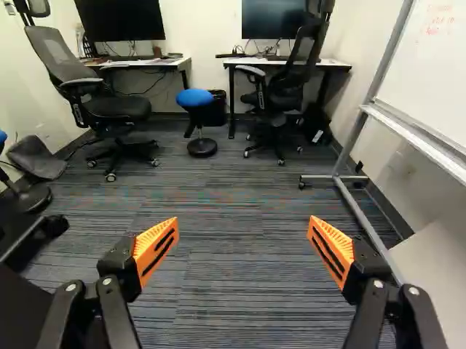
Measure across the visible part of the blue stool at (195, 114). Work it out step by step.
Physical size ≈ 60.6 cm
Endpoints: (194, 88), (199, 156)
Size in pixels = √((199 − 194)² + (156 − 88)²) = 68 px
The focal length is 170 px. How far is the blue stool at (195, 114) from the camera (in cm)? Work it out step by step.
Depth = focal length × physical size ÷ size in pixels = 170 × 60.6 ÷ 68 = 151.5 cm
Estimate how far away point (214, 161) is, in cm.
174.9
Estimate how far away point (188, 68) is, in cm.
209.9
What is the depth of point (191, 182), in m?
1.50
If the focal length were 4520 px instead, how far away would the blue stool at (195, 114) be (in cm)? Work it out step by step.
Depth = focal length × physical size ÷ size in pixels = 4520 × 60.6 ÷ 68 = 4028.1 cm
